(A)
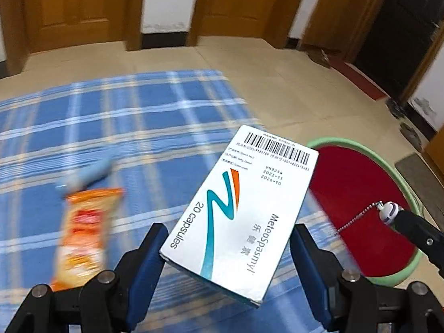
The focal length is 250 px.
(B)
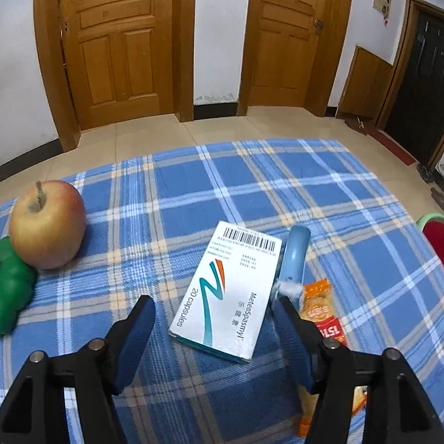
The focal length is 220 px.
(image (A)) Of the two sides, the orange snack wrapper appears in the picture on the left.
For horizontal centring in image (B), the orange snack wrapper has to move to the left.
